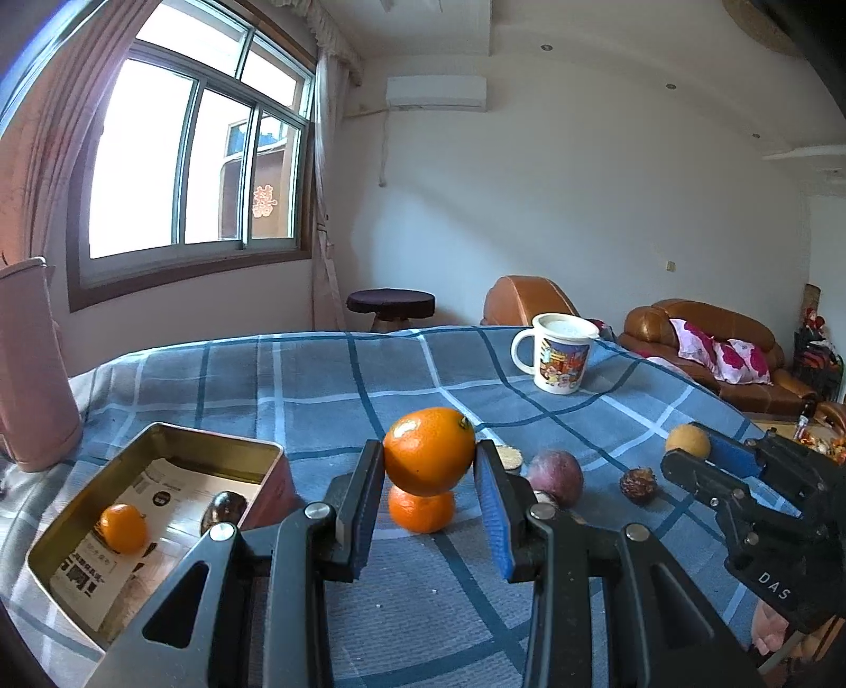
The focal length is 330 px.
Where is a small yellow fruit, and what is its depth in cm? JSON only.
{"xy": [688, 438], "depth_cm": 12.5}
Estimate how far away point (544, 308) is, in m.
1.336
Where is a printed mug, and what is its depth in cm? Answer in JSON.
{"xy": [562, 337], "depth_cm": 40.7}
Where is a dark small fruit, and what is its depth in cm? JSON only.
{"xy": [638, 483], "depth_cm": 22.9}
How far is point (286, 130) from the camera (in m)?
1.728
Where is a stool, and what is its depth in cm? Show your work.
Location: (392, 307)
Opposite edges: (350, 310), (434, 310)
Apparent size = 434 − 350 = 84 px
True size ≈ 57.1 cm
Depth = focal length × true size / apparent size = 330 × 57.1 / 84 = 224.3 cm
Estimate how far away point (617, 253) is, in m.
2.234
